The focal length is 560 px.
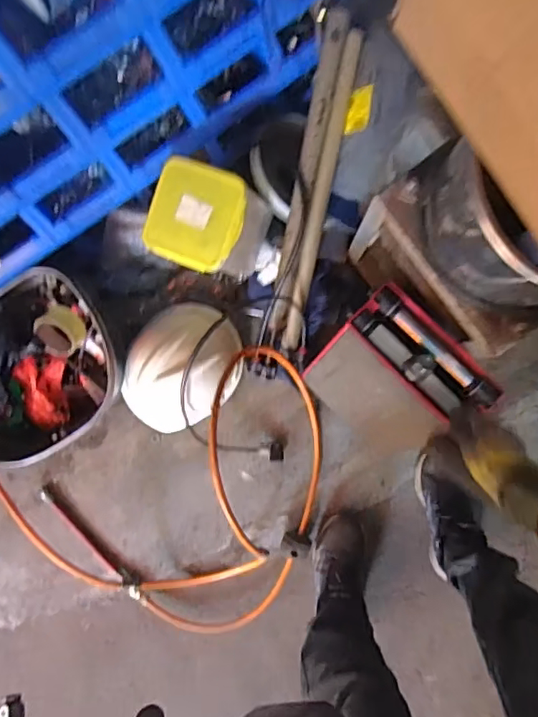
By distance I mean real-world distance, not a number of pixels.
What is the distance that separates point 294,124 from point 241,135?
0.493ft

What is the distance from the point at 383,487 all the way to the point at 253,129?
76.2 centimetres

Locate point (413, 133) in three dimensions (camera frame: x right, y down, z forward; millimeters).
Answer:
(206, -320, 805)

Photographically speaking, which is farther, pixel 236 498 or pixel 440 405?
pixel 236 498

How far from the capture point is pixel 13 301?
3.402ft

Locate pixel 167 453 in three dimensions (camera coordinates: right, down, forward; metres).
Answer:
(-0.210, 0.196, 1.162)

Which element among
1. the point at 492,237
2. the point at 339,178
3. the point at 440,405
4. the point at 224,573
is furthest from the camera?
the point at 224,573

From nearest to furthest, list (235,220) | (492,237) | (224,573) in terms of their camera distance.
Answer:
1. (492,237)
2. (235,220)
3. (224,573)

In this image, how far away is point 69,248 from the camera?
1.050 metres

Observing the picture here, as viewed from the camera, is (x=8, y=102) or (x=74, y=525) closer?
(x=8, y=102)

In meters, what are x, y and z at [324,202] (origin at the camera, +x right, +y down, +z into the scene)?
(0.100, -0.277, 1.004)

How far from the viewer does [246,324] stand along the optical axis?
3.806 ft

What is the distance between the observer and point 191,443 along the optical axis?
114.1cm

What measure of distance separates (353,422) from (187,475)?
359mm

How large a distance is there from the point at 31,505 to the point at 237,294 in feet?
2.051

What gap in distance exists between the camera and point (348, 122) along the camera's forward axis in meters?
0.944

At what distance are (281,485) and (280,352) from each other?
0.924 feet

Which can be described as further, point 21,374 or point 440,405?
point 21,374

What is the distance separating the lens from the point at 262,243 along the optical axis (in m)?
1.075

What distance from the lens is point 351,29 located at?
2.876 ft

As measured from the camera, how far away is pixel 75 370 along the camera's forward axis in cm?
109.4

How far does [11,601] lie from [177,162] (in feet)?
3.162

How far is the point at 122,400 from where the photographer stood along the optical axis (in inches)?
45.89
